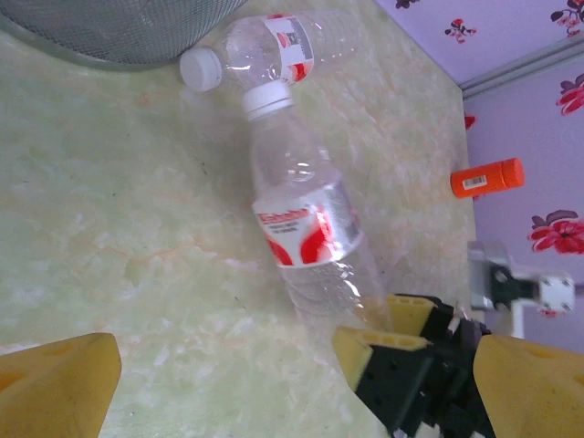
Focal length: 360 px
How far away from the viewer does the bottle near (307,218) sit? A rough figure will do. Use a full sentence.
The camera is separated from the bottle near (307,218) by 228mm.

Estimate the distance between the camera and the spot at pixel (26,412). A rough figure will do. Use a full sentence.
The spot at pixel (26,412) sits 62mm from the camera.

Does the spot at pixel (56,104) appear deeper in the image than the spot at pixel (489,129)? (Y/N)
N

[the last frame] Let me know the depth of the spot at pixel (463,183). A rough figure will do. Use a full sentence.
Looking through the camera, the spot at pixel (463,183) is about 648mm away.

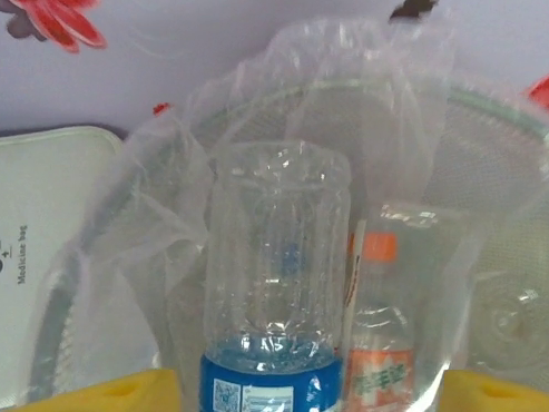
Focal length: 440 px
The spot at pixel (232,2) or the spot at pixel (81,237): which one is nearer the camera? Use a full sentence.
Of the spot at pixel (232,2) and the spot at pixel (81,237), the camera is closer to the spot at pixel (81,237).

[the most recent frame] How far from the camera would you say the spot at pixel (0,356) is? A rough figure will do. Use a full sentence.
The range from the camera to the spot at pixel (0,356) is 341mm.

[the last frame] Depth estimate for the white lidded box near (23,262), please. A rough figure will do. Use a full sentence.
Along the camera's viewing axis, the white lidded box near (23,262) is 374mm out.

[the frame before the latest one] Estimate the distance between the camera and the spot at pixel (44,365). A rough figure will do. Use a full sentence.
The z-distance from the camera to the spot at pixel (44,365) is 70mm.

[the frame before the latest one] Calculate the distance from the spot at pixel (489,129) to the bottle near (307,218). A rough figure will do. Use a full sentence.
distance from the spot at pixel (489,129) to the bottle near (307,218) is roughly 743mm

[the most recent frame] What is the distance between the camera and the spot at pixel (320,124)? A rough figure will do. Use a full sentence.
In camera coordinates, the spot at pixel (320,124) has a depth of 243mm.

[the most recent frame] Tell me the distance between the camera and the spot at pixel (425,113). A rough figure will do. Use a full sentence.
The depth at the spot at pixel (425,113) is 236mm.

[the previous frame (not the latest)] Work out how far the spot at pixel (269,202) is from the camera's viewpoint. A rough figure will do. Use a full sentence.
From where the picture was taken, the spot at pixel (269,202) is about 233mm away.

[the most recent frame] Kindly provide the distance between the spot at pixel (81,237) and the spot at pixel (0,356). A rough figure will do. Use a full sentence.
Measured point to point, the spot at pixel (81,237) and the spot at pixel (0,356) are 248mm apart.

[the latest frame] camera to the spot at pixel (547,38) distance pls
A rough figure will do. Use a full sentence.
The spot at pixel (547,38) is at a depth of 331mm.

